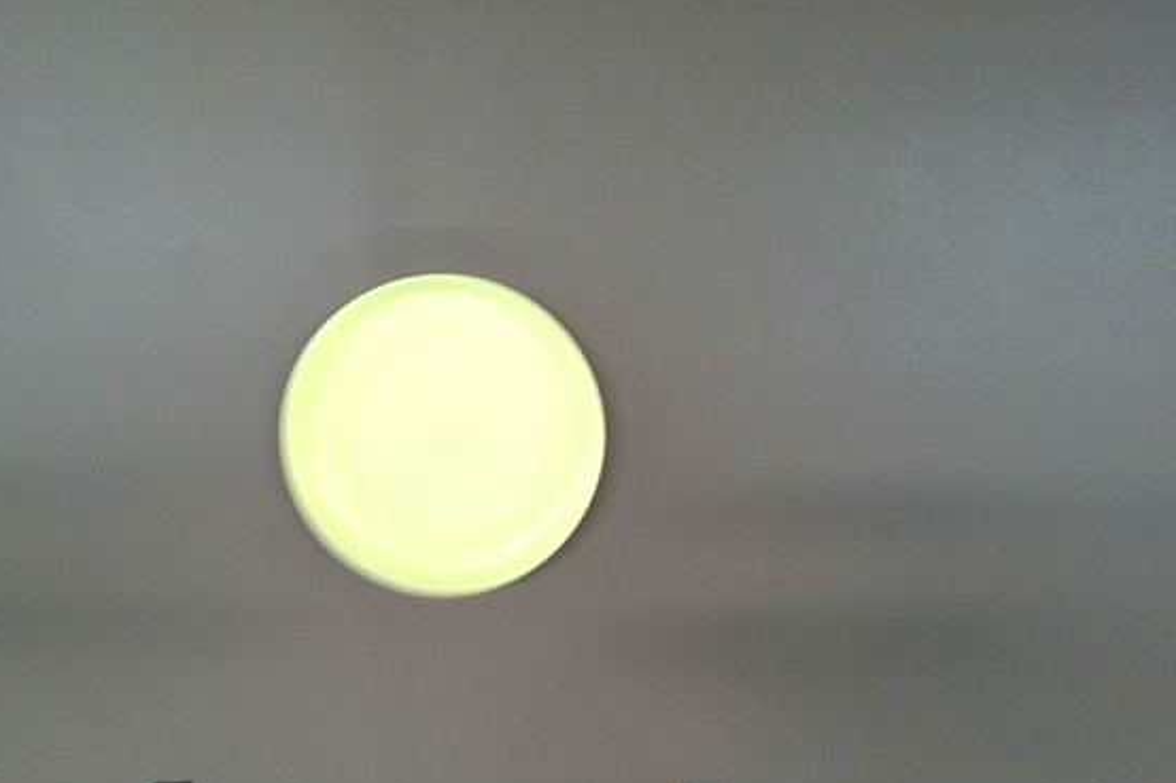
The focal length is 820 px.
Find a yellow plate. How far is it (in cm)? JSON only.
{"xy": [442, 416], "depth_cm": 48.4}
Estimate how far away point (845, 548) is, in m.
0.49
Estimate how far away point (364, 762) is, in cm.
54.1
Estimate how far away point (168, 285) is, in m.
0.48
